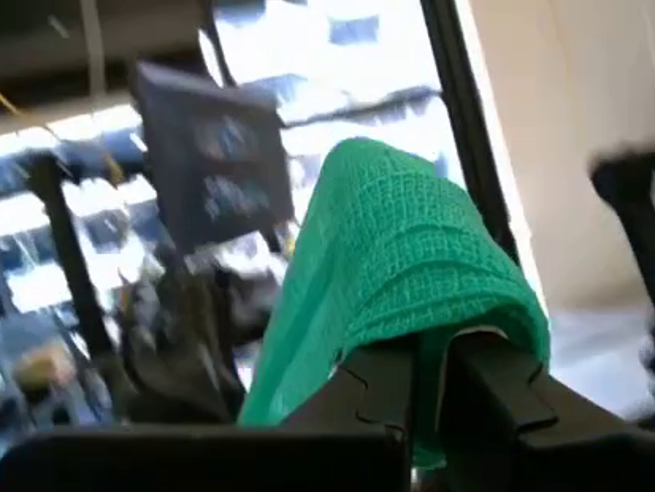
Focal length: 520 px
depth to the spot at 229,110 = 123 cm
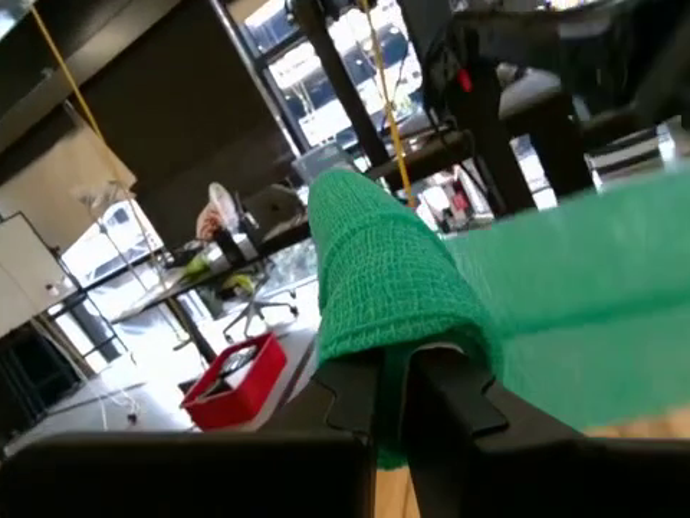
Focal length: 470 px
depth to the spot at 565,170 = 92 cm
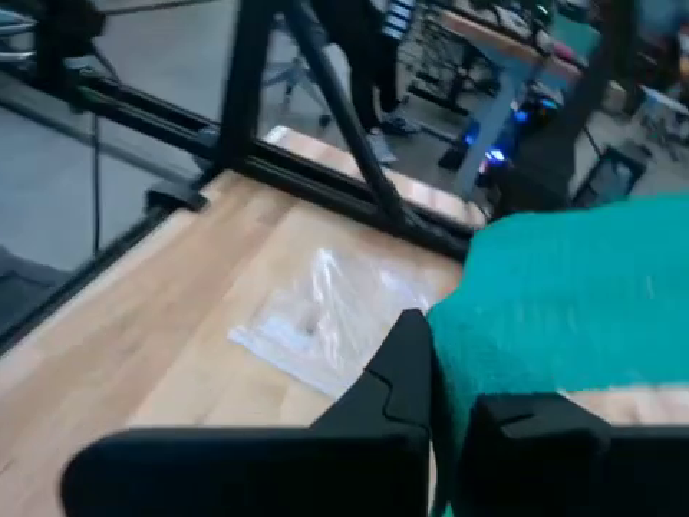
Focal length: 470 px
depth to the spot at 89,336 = 36 cm
